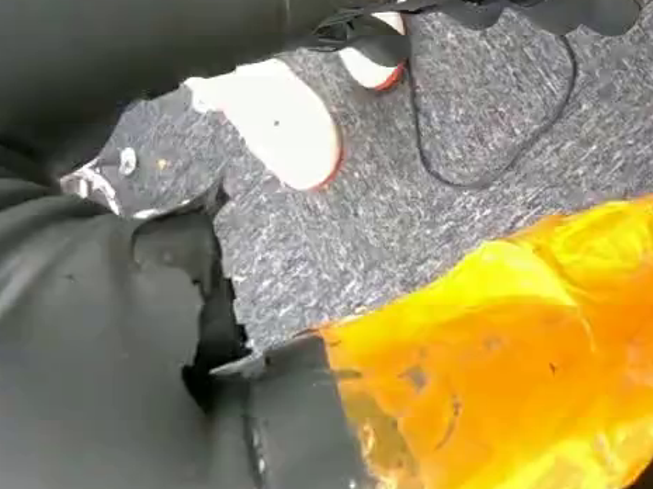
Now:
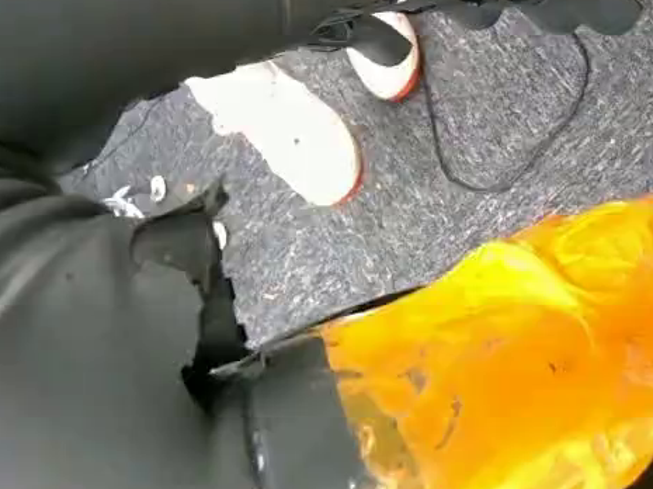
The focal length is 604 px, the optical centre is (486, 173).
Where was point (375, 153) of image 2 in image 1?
[355, 141]
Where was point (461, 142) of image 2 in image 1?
[442, 137]
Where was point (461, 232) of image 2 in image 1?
[437, 226]
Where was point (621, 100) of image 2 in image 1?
[605, 107]
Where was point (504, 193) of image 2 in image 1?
[483, 190]
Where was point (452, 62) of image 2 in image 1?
[439, 56]
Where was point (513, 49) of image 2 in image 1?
[501, 48]
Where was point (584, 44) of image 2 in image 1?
[573, 48]
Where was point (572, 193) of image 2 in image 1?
[551, 195]
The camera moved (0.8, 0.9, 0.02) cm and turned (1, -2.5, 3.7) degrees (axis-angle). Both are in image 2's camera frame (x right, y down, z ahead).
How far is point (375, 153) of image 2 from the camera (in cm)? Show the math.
In image 1: (355, 141)
Lens distortion: small
With the camera's turn undone = (355, 141) rotated by (-1, 2.5, -3.7) degrees = (381, 159)
Disparity in x = 381 - 375 = 6 px, too small to triangulate
Depth ≈ 80.2 cm
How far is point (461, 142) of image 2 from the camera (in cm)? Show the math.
In image 1: (442, 137)
Lens distortion: small
With the camera's turn undone = (442, 137) rotated by (-1, 2.5, -3.7) degrees = (467, 150)
Disparity in y = 150 - 142 = 8 px, too small to triangulate
Depth ≈ 73.6 cm
